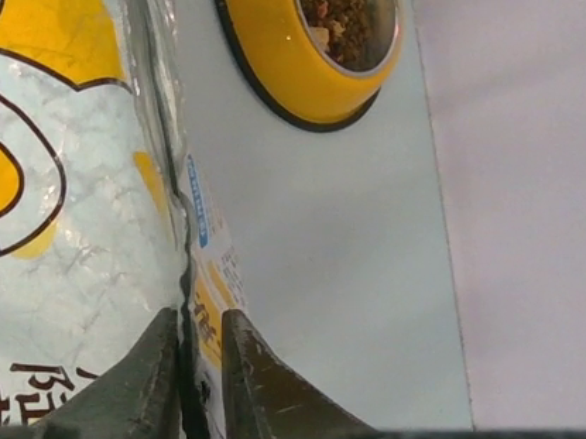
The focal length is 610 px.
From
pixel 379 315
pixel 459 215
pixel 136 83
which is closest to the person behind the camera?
pixel 136 83

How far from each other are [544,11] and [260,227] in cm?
34.9

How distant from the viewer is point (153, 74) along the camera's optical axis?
0.468ft

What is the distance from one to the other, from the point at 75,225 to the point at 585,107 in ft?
1.87

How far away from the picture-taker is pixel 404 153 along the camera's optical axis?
2.135ft

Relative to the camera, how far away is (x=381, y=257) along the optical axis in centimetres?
61.2

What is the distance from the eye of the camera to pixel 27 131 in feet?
0.47

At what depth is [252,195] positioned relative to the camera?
1.609 ft

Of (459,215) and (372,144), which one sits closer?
(372,144)

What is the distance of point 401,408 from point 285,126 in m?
0.31

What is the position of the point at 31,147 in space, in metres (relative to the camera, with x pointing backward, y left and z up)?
(-0.143, 0.065, 0.018)

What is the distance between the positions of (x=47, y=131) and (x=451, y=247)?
617 mm

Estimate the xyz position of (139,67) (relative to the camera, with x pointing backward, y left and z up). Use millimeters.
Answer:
(-140, 36, 36)

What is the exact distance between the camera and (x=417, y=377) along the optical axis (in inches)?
25.31

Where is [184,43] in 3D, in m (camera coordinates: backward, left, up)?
(-0.450, 0.082, 0.131)

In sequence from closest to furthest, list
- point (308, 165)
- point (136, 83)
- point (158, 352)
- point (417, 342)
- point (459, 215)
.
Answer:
point (158, 352) → point (136, 83) → point (308, 165) → point (417, 342) → point (459, 215)

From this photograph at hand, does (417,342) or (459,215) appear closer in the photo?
(417,342)

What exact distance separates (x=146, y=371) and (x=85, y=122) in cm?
7.0

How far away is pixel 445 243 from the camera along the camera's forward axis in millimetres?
699

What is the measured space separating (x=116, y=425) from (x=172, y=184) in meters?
0.07

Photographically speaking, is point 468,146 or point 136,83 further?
point 468,146

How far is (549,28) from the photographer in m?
0.62

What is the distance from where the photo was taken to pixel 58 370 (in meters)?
0.15
